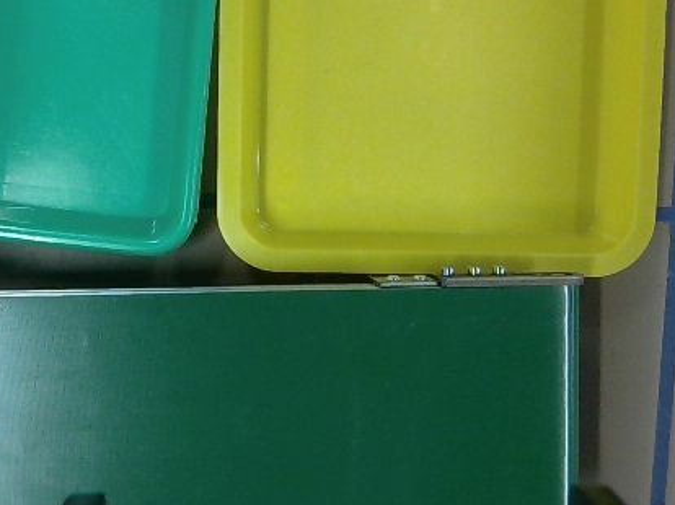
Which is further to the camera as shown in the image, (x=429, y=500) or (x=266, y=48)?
(x=266, y=48)

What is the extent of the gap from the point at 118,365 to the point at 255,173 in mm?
143

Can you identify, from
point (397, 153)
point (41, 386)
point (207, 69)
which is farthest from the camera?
point (397, 153)

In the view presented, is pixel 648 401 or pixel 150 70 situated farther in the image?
pixel 648 401

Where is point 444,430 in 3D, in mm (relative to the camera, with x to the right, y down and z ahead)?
(59, 99, 427)

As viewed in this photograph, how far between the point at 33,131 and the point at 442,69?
26.0cm

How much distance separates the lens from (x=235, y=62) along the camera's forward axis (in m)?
0.440

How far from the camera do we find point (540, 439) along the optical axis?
0.432m

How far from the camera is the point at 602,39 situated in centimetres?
48.0

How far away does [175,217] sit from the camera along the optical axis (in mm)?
451

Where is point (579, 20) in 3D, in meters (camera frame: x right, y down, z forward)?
(0.152, -0.146, 0.481)

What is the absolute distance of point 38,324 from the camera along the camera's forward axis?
0.403 m

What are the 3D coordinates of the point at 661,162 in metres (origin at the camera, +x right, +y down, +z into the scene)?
(0.206, -0.058, 0.495)

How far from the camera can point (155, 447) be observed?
41.5 cm

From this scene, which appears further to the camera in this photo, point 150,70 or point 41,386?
point 150,70

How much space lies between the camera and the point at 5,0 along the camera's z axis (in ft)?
1.474

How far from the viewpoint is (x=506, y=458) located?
43.1 cm

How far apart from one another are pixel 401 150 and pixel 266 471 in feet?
0.694

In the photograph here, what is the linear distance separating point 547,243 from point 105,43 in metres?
0.302

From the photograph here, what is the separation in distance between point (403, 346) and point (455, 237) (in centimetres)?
9.6

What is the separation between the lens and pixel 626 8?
1.531 ft

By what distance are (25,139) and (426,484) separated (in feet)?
1.042

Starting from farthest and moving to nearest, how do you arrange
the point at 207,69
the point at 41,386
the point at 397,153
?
the point at 397,153
the point at 207,69
the point at 41,386
